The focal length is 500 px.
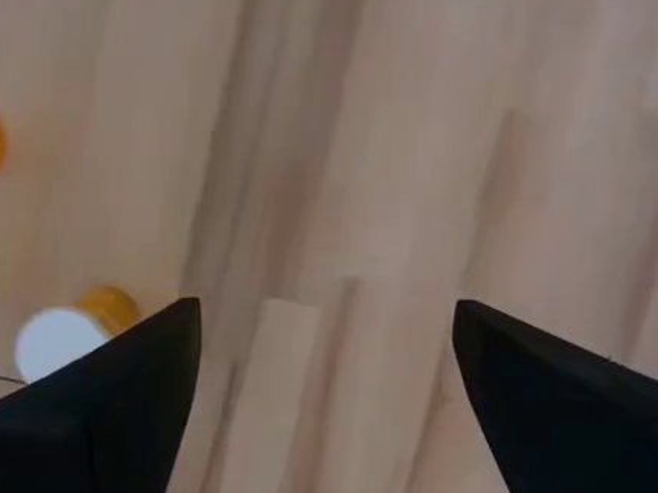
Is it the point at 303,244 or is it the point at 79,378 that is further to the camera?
the point at 303,244

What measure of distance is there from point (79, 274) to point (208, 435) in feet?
0.501

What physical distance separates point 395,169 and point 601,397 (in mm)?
285

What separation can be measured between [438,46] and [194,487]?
35.7 cm

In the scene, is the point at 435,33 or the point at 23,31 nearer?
the point at 23,31

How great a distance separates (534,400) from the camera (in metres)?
0.082

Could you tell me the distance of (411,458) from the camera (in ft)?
1.236

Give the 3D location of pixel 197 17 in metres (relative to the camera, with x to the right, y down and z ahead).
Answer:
(-0.075, -0.130, 0.275)

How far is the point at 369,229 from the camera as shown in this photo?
0.348 metres

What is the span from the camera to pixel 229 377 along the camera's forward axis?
35.3 centimetres

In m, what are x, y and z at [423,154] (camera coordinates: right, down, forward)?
(0.064, -0.063, 0.344)

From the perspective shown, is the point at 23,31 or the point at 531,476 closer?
the point at 531,476

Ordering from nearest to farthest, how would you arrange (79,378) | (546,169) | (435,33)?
1. (79,378)
2. (435,33)
3. (546,169)

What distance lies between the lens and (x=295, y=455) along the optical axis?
36.7 centimetres

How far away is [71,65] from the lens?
0.270 metres

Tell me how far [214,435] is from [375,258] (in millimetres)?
174

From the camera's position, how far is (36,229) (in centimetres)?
28.2

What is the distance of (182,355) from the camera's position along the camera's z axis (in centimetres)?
8.9

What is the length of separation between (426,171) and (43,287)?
0.257 meters

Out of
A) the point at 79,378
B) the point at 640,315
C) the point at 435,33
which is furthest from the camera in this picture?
the point at 640,315

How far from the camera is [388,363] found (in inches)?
14.31

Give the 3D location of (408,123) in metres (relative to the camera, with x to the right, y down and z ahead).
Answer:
(0.053, -0.083, 0.340)

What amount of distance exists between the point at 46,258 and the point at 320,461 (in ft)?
0.779
